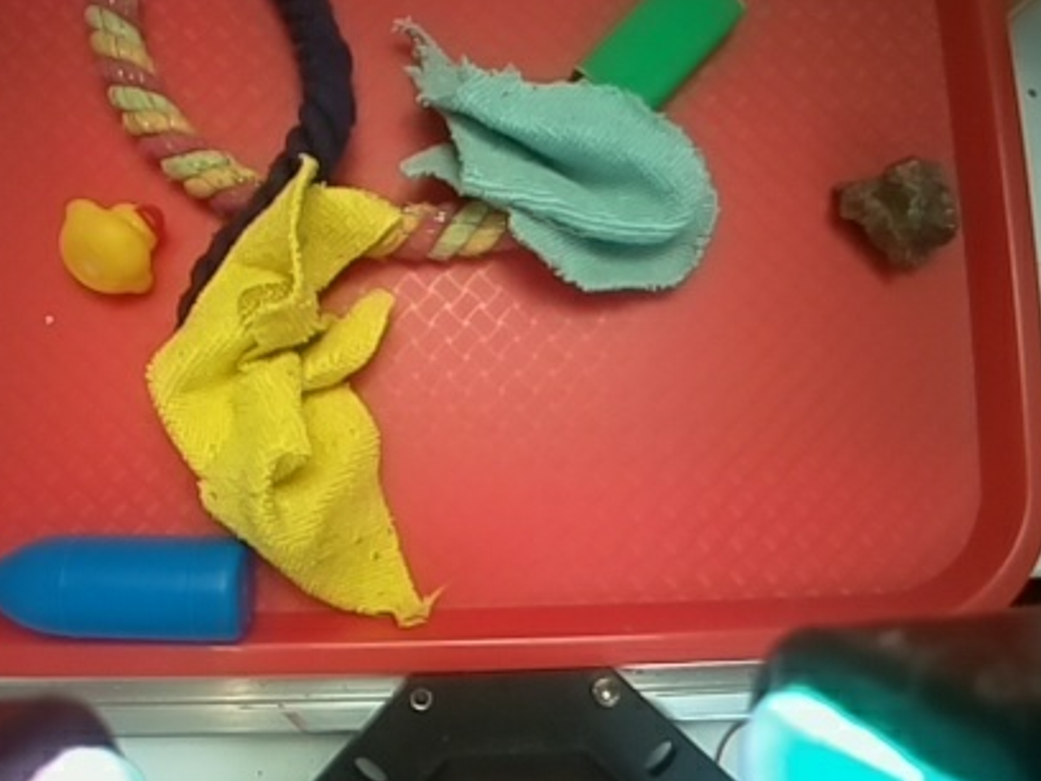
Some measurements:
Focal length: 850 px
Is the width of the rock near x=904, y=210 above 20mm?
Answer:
Yes.
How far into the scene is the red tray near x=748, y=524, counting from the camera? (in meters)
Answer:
About 0.28m.
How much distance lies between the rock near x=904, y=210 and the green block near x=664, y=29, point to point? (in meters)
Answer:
approx 0.10m
